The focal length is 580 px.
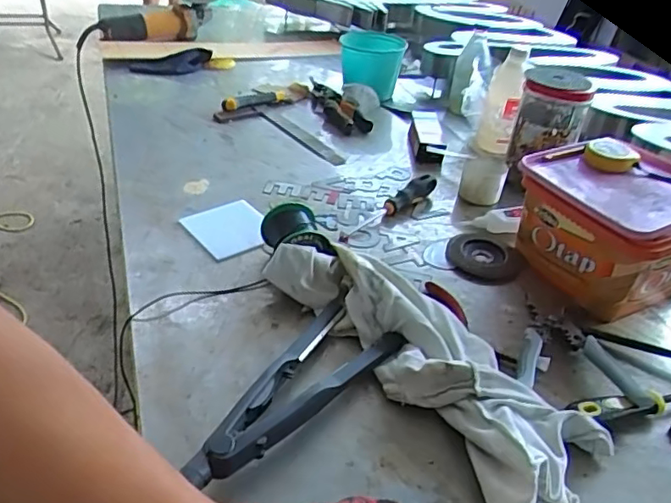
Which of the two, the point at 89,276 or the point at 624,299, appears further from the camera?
the point at 89,276

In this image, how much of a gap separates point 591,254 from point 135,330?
1.720 feet

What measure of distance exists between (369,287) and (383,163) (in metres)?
0.41

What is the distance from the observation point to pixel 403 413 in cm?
56.1

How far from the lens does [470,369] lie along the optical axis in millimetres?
540

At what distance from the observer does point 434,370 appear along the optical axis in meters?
0.55

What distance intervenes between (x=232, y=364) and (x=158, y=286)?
15.8 centimetres

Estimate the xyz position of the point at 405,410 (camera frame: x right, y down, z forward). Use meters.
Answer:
(0.067, 0.153, 0.562)

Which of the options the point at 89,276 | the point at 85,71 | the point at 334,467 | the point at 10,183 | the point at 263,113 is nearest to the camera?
the point at 334,467

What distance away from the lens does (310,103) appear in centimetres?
116.4

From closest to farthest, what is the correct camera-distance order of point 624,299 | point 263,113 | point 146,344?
point 146,344
point 624,299
point 263,113

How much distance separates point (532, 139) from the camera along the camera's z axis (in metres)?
0.93

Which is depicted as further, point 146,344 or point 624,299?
point 624,299

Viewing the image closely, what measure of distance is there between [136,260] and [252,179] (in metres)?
0.25

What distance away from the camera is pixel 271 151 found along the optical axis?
983mm

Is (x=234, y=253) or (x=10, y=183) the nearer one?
(x=234, y=253)

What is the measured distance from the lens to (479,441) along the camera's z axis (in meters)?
0.51

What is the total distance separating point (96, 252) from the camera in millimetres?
1952

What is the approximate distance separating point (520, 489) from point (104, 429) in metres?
0.32

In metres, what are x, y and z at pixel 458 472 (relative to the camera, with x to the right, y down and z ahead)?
(0.108, 0.193, 0.510)

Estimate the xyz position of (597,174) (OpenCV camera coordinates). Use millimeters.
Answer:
(333, -97, 742)

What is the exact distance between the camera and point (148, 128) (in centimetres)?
101.7

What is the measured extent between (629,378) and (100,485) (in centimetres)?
54.5
